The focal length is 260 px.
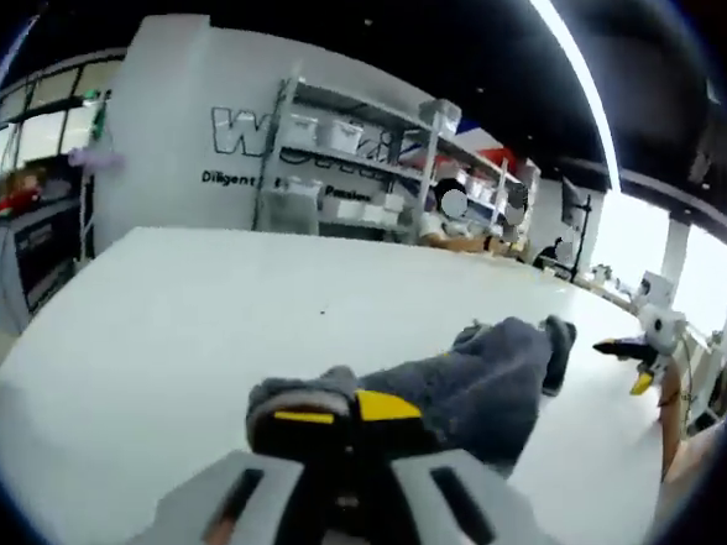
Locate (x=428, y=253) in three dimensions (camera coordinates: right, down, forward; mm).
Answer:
(290, -83, 1136)

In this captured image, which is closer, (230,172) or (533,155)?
(230,172)

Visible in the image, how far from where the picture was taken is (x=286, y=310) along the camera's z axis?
385 mm

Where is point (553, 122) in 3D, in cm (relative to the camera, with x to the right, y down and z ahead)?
(303.6, -236.7, 276.7)

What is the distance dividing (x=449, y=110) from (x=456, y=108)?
0.487 ft

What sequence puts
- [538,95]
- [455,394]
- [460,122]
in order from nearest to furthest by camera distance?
[455,394] → [538,95] → [460,122]

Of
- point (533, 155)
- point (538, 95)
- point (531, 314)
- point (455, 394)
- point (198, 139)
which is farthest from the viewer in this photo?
point (533, 155)

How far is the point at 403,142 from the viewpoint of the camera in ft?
9.365

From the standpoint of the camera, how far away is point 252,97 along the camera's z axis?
1.866 m

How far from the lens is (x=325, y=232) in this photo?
8.648 feet

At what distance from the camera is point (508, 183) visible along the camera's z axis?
4069mm

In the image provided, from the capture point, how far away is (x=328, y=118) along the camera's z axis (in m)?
2.300

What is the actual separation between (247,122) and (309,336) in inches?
95.10

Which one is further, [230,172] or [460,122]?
[460,122]

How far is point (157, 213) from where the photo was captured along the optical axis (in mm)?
1730

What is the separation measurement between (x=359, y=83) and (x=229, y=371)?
121.14 inches

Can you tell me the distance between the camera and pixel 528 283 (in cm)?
101.6

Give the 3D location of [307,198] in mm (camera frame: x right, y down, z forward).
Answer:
(-283, -374, 1251)

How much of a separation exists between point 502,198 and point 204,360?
4151 mm

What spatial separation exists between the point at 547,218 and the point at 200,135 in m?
6.371

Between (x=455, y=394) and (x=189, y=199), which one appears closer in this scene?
(x=455, y=394)

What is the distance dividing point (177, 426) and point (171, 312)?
20.4cm

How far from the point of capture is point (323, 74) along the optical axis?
2.116 meters
